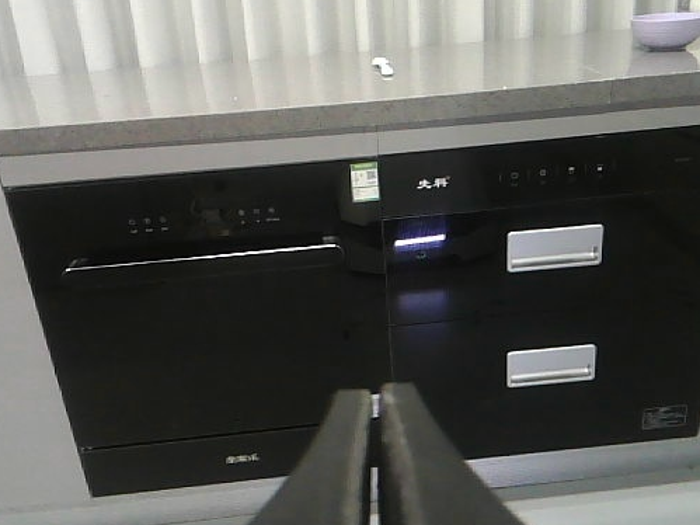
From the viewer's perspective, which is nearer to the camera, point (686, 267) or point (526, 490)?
point (686, 267)

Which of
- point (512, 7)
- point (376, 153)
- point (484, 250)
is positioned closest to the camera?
point (376, 153)

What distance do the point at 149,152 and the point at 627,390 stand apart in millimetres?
947

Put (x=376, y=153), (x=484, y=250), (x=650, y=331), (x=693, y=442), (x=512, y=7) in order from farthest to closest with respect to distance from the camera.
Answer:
(x=512, y=7) > (x=693, y=442) > (x=650, y=331) > (x=484, y=250) > (x=376, y=153)

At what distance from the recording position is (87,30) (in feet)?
5.354

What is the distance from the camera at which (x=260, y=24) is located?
5.369 feet

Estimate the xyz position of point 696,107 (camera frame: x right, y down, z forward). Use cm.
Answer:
(54.8, -24.5, 109.6)

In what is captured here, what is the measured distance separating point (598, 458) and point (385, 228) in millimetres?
664

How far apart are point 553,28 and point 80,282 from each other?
1199mm

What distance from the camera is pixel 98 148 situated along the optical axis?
1079 mm

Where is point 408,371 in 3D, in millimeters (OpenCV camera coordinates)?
(103, 192, 1224)

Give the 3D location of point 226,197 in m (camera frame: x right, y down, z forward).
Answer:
(-0.198, -0.104, 1.125)

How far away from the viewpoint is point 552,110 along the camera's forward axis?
3.553 feet

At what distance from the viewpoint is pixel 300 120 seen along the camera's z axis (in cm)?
105.7

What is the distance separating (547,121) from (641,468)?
77.1 cm

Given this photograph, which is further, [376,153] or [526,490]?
[526,490]

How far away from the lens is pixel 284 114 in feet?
3.495

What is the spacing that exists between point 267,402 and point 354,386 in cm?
16.1

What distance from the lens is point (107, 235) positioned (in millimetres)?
1137

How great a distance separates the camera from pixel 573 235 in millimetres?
1168

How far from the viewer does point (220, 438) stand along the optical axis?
1.308 meters

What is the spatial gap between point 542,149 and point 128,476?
3.119 ft

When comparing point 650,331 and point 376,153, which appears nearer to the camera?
point 376,153
